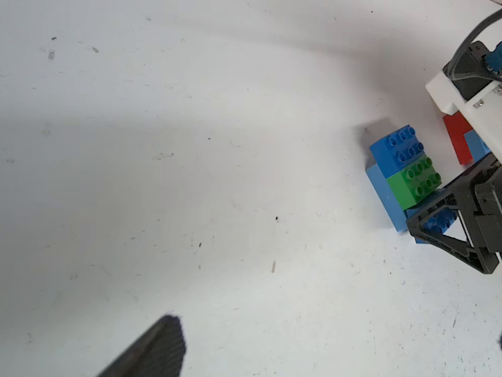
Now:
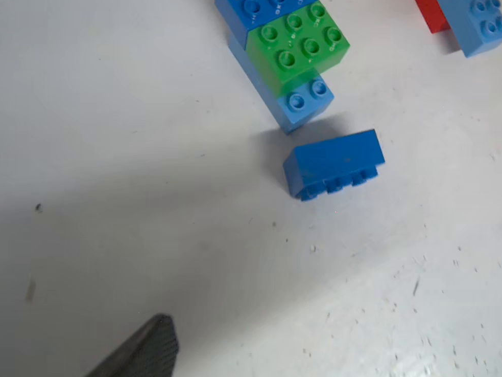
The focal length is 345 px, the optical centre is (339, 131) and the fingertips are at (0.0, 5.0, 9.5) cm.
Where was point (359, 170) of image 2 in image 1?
[443, 222]
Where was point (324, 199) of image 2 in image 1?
[410, 250]
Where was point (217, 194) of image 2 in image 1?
[357, 233]
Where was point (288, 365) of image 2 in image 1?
[392, 351]
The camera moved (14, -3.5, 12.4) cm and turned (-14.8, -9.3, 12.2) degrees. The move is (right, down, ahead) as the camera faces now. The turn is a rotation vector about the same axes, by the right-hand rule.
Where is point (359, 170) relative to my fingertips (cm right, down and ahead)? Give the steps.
Match in image 1: (443, 222)
Lens distortion: small
Corrected for the turn = (443, 222) rotated by (14.8, 9.3, -12.2) degrees = (512, 103)
Shift in x = 512 - 359 = 153 px
Pixels from centre = 512 - 339 = 173 px
Depth = (focal length * move right - pixels from centre * move ahead) / shift = (345 * 14 - 173 * 12.4) / 153 = (4830 - 2145.2) / 153 = 2684.8 / 153 = 17.5 cm
Right of the camera = (x - centre x) * depth / focal length = (359 - 339) * 17.5 / 345 = 1.0 cm
Down from the camera = (y - centre y) * depth / focal length = (170 - 131) * 17.5 / 345 = 2.0 cm
From the fingertips = (right, down, depth) - fingertips = (1.0, 2.0, 17.5) - (0.0, 5.0, 9.5) = (1.0, -3.0, 8.0) cm
Between the fingers? no
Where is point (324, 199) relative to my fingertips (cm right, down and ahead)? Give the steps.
Match in image 1: (410, 250)
Lens distortion: small
Corrected for the turn = (410, 250) rotated by (14.8, 9.3, -12.2) degrees = (480, 137)
Shift in x = 480 - 324 = 156 px
Pixels from centre = 480 - 339 = 141 px
Depth = (focal length * move right - pixels from centre * move ahead) / shift = (345 * 14 - 141 * 12.4) / 156 = (4830 - 1748.4) / 156 = 3081.6 / 156 = 19.8 cm
Right of the camera ~ -0.9 cm
Down from the camera ~ 3.6 cm
From the fingertips = (right, down, depth) - fingertips = (-0.9, 3.6, 19.8) - (0.0, 5.0, 9.5) = (-0.9, -1.4, 10.3) cm
Between the fingers? no
